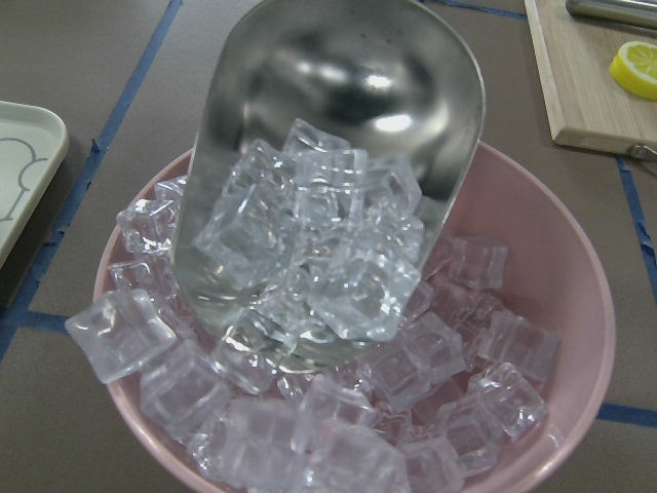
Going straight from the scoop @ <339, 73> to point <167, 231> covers 10.0 cm.
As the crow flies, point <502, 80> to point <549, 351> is 28.8 cm.
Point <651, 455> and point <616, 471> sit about 2.5 cm from each other.
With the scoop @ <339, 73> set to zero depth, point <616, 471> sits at 5.4 cm.
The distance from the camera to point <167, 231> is 20.6 cm.
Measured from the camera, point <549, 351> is 22.2 cm away.
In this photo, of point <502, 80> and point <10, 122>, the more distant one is point <502, 80>.
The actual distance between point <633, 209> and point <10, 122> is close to 46.2 cm.
